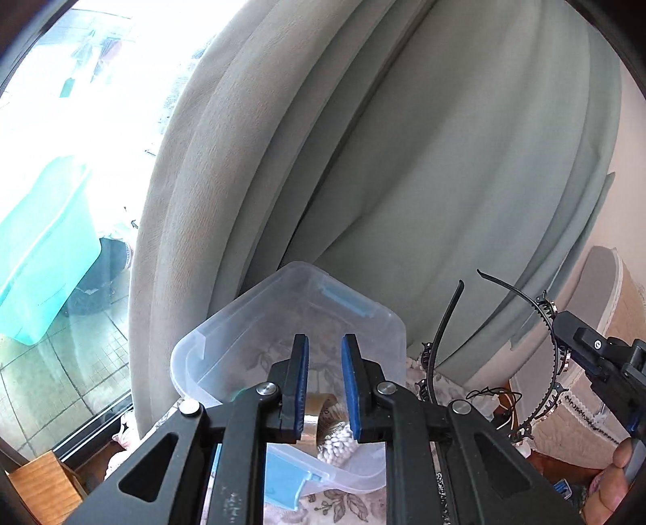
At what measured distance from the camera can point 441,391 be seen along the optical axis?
0.524 metres

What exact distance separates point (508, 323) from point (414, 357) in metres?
0.259

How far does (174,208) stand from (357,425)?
222 millimetres

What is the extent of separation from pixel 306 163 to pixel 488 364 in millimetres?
643

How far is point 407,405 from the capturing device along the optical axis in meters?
0.066

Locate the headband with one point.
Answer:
[554, 344]

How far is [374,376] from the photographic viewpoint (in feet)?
0.288

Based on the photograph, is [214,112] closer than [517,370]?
Yes

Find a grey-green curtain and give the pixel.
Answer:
(404, 161)

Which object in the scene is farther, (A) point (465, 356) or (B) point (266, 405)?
(A) point (465, 356)

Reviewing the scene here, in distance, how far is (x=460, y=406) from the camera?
0.062 metres

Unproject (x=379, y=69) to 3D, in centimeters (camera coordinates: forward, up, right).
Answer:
(29.4, 33.1, 9.6)

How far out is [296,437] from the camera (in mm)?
65

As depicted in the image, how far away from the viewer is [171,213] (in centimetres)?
19.5

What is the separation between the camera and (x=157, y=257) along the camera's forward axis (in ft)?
0.681

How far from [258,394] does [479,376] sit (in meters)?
0.694

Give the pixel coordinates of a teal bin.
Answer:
[45, 250]

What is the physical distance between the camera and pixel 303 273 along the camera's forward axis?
1.373 feet

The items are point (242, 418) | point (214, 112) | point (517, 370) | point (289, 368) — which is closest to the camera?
point (242, 418)

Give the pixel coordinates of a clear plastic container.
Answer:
[226,343]

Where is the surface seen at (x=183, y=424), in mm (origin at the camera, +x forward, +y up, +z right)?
(56, -45, -41)
